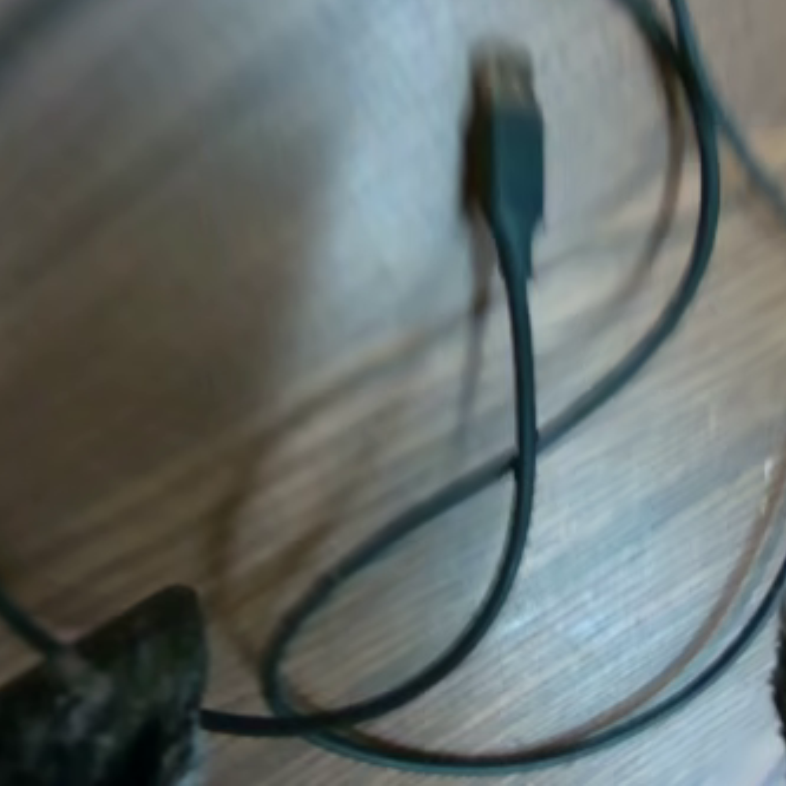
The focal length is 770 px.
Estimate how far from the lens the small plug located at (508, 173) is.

Approx. 0.160 m

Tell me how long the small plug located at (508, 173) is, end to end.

Approx. 0.046 m

